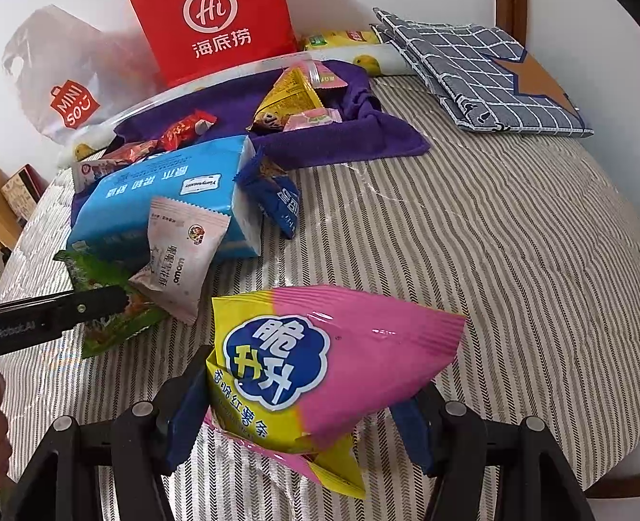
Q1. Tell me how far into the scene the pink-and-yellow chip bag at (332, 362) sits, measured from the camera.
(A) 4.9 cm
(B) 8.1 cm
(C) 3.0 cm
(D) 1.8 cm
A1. B

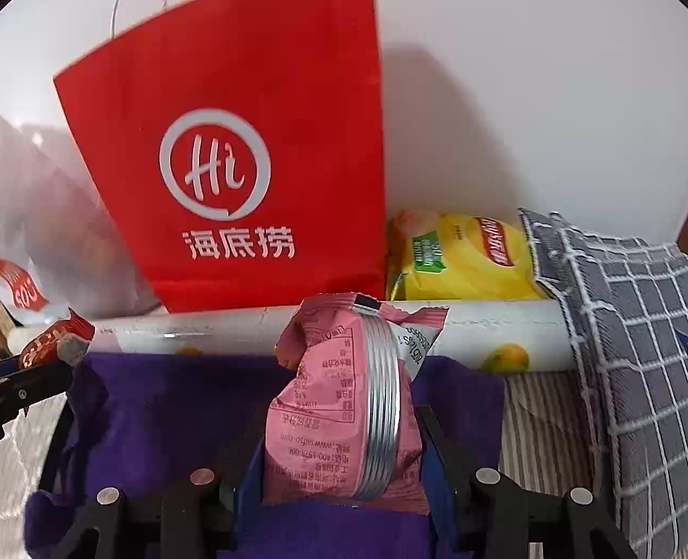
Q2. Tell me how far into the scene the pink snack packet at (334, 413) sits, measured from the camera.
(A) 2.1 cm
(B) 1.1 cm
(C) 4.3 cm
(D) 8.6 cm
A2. D

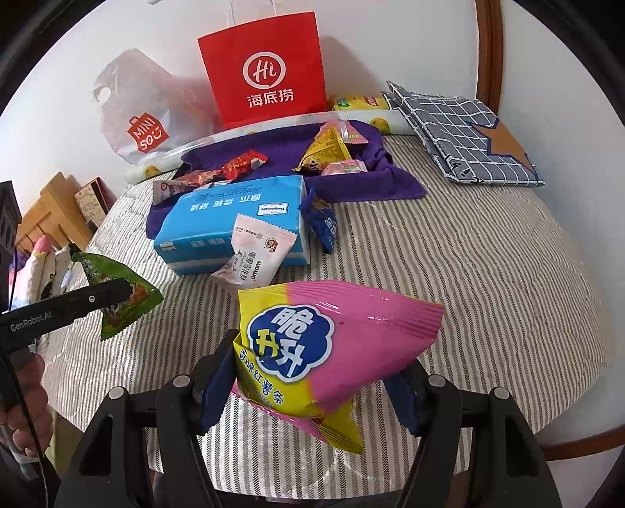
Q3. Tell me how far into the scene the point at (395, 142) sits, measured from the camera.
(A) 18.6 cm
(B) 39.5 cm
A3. B

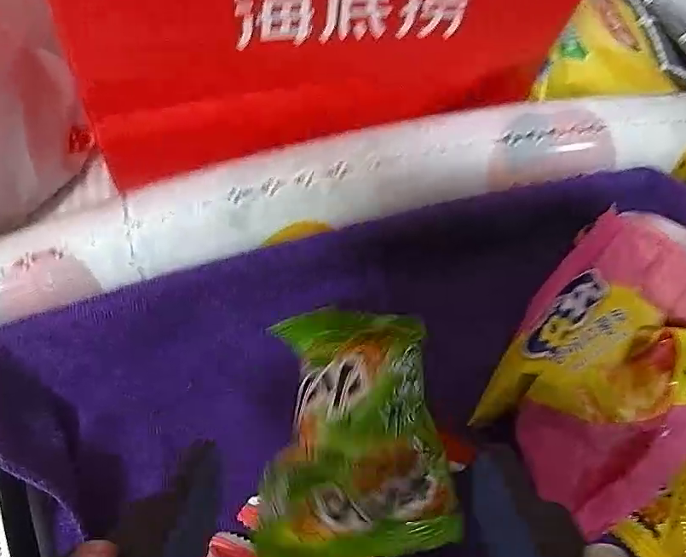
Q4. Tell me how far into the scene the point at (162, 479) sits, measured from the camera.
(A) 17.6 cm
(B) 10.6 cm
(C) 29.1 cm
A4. A

